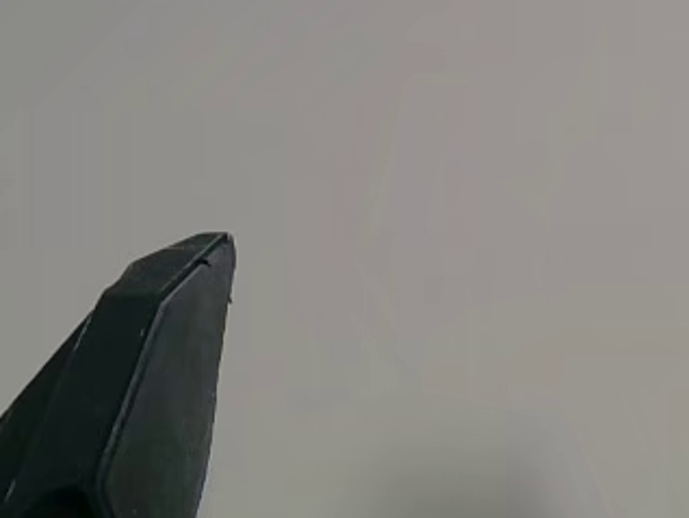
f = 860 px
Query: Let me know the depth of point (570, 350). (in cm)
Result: It's 21.7 cm away.
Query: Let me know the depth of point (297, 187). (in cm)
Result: It's 28.0 cm away.
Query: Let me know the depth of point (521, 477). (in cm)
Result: It's 19.2 cm away.
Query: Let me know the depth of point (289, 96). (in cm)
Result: It's 31.4 cm away.
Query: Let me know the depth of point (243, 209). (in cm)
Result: It's 27.7 cm away.
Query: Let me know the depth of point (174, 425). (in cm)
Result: It's 10.2 cm away.
